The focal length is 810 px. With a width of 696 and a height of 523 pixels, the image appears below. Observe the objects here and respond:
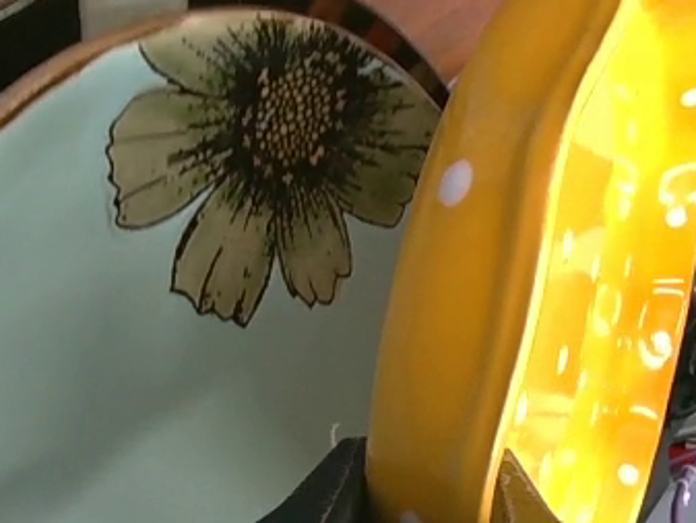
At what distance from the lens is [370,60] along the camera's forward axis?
208 millimetres

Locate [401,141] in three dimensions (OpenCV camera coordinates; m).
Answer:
(0.016, -0.033, 0.229)

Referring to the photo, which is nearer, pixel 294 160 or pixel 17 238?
pixel 17 238

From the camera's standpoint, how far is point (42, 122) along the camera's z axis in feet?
0.50

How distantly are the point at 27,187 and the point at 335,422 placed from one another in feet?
0.36

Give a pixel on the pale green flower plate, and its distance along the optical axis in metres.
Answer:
(110, 317), 0.176 metres

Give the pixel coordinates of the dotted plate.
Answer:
(566, 296)

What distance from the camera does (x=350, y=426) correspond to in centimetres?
23.7

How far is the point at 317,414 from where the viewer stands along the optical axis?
0.23 m

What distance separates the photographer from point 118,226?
175mm

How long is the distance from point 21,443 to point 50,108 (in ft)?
0.21

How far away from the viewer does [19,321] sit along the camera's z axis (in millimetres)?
160

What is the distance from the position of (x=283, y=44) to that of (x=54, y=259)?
70 millimetres

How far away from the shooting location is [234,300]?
20.2 cm

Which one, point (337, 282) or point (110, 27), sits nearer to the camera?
point (110, 27)

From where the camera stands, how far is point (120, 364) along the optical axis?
179mm

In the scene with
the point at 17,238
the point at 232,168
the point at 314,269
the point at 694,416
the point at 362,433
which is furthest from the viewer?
the point at 694,416

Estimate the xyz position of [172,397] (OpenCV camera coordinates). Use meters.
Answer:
(-0.039, 0.031, 0.190)

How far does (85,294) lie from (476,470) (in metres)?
0.10
